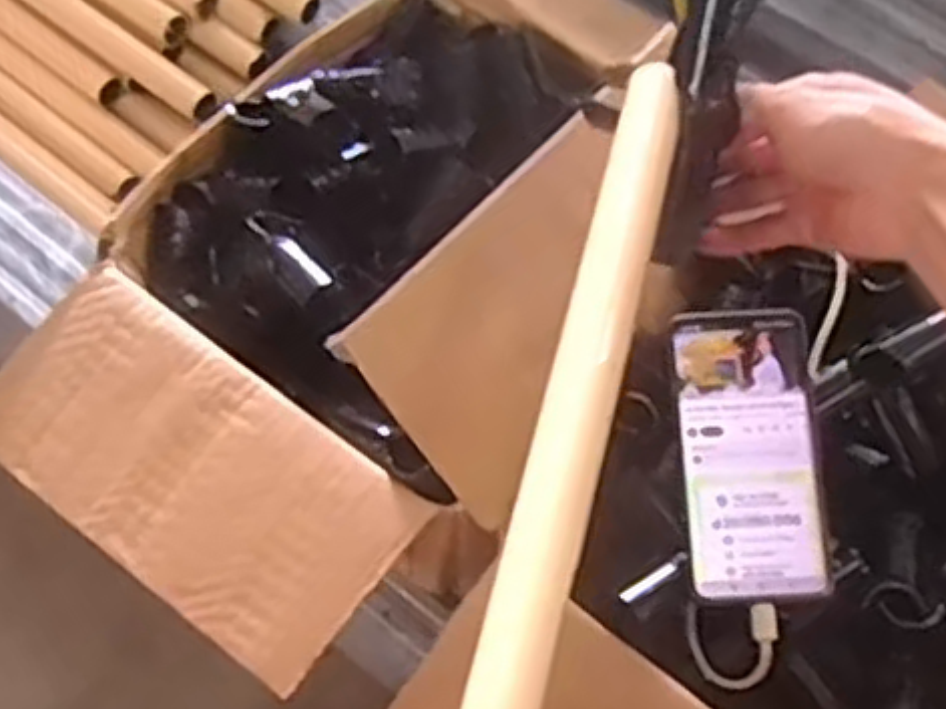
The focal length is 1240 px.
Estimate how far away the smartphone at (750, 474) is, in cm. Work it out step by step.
Edge pixels: (737, 311), (762, 603)
Physical span across the view ≈ 16.0 cm
Span in pixels = √((762 - 737)² + (603 - 311)²) = 293 px
Distance = focal length · physical span / span in pixels = 1240 · 16.0 / 293 = 67.7 cm
